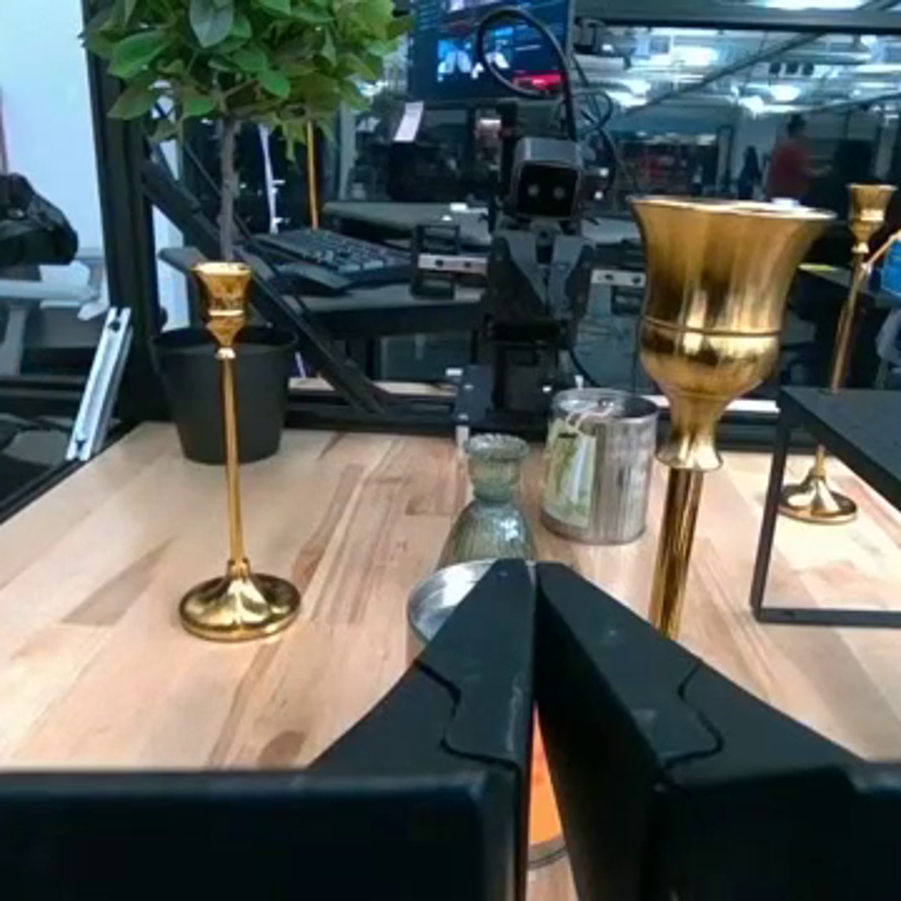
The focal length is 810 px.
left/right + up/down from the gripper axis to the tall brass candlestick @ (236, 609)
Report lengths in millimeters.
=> left by 140 and down by 184
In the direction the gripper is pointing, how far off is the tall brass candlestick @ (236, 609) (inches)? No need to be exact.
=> 12
